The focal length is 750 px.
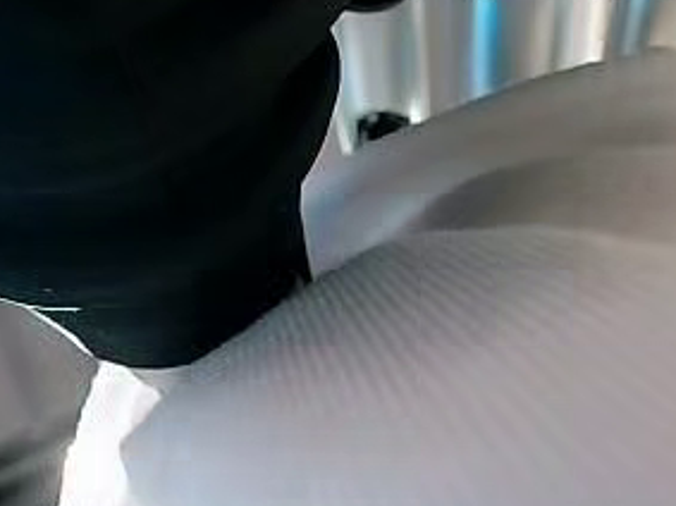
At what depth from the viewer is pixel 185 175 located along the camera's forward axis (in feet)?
0.218

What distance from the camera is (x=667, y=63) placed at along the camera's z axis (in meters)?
0.118

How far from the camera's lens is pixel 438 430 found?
2.87 inches

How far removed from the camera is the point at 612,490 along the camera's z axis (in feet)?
0.223

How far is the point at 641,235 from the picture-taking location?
0.088 m

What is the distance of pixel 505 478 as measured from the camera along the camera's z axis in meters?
0.070

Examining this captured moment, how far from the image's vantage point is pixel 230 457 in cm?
7.9

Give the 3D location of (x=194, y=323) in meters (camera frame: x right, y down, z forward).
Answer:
(-0.015, 0.007, 0.080)

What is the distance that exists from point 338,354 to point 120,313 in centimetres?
2.3

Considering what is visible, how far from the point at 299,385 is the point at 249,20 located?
3.8cm

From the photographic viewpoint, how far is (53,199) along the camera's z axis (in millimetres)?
66

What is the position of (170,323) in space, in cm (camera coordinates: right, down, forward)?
(-1.7, 0.7, 7.9)

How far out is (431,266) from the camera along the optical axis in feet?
0.280

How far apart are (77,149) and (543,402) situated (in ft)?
0.159

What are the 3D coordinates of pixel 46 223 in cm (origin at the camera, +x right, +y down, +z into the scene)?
(-2.5, -0.2, 6.8)
